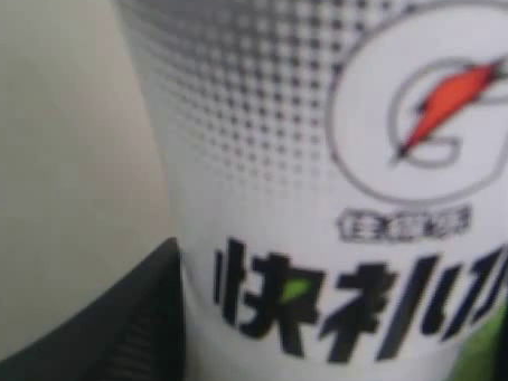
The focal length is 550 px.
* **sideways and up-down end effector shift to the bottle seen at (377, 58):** 3 mm right / 60 mm up
